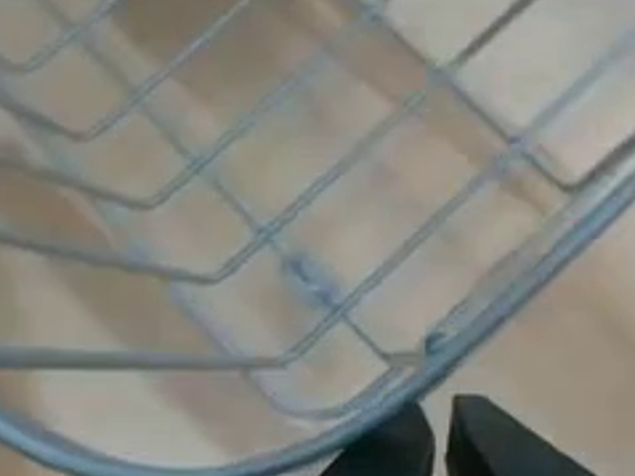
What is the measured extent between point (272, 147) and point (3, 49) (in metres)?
0.09

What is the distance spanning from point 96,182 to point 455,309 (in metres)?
0.11

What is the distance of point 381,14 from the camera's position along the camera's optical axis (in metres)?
0.25

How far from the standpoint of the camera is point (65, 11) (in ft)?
0.87

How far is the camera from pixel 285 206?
239mm

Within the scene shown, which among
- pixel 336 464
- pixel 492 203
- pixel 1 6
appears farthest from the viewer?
pixel 1 6

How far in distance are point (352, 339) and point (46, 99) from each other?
0.371 ft

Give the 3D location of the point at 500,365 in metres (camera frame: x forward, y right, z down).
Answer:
(0.218, 0.047, 0.033)

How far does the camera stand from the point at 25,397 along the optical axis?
0.776 ft

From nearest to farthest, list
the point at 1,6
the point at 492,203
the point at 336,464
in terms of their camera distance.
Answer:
the point at 336,464 → the point at 492,203 → the point at 1,6

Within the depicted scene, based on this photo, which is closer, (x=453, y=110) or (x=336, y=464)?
(x=336, y=464)

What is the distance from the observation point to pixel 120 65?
0.842 feet

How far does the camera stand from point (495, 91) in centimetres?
23.9

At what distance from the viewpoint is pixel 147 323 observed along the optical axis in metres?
0.23

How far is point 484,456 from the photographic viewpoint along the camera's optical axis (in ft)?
0.28

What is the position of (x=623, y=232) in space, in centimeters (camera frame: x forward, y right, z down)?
(22.3, 8.1, -0.1)

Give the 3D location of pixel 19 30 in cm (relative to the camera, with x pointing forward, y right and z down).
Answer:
(26.5, -8.7, -6.0)

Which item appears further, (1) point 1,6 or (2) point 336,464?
(1) point 1,6

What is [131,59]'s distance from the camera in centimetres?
25.7

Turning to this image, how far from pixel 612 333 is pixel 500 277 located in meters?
0.03

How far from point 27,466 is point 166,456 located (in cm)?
3.7

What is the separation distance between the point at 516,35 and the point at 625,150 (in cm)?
4.6
